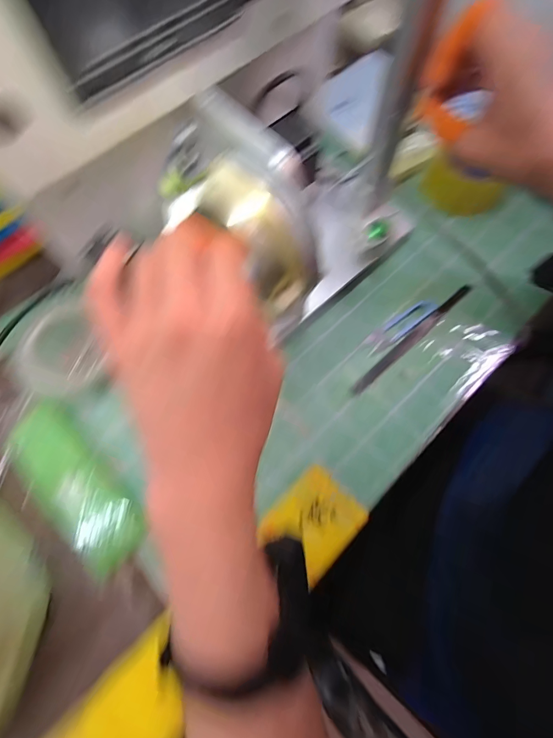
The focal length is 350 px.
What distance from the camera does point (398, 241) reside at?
43.8cm

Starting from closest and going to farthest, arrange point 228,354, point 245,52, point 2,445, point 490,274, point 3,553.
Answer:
point 228,354 → point 245,52 → point 3,553 → point 2,445 → point 490,274

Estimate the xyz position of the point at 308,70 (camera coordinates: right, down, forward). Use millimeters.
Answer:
(32, -297, 348)

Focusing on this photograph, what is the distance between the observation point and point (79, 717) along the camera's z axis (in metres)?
0.29

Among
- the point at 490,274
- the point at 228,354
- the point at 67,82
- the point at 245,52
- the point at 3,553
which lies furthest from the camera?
the point at 490,274

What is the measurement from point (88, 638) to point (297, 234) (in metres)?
0.39

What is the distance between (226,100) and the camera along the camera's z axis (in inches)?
9.62

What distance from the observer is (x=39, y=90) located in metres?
0.21

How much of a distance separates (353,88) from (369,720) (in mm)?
768

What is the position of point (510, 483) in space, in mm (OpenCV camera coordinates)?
(275, 134, 412)

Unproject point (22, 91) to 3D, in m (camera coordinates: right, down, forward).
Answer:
(-0.146, -0.160, 0.202)

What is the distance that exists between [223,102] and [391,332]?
0.28m

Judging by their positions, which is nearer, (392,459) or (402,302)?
(392,459)

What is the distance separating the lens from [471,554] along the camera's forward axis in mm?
405

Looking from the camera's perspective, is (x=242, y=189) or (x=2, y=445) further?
(x=2, y=445)

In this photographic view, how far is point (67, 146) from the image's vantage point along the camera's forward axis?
0.793 feet

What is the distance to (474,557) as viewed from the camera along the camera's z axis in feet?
1.32

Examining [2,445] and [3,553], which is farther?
[2,445]

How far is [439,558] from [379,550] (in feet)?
0.23

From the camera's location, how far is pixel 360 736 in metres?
0.33

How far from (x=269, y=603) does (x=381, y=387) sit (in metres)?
0.25

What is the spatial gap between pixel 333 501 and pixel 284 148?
0.975 feet

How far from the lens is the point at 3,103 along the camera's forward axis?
200 mm
